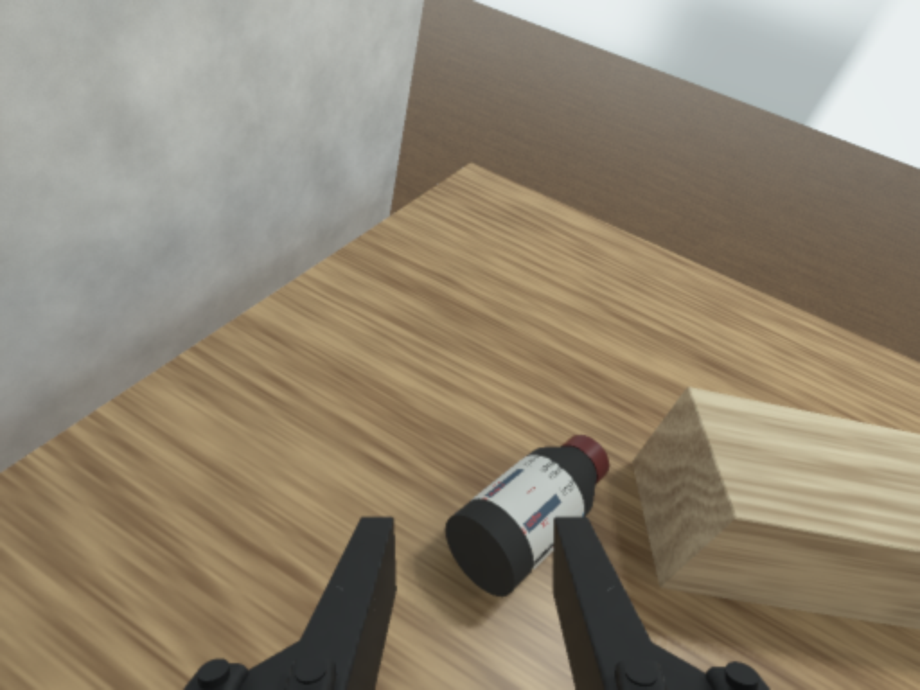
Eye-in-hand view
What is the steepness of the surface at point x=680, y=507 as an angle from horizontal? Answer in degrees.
90

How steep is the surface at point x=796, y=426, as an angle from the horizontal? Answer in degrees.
0

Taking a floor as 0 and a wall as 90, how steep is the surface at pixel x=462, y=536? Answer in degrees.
90

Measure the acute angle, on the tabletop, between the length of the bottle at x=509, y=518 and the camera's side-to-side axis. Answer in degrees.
45

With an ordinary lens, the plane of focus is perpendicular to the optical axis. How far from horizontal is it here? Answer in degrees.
49

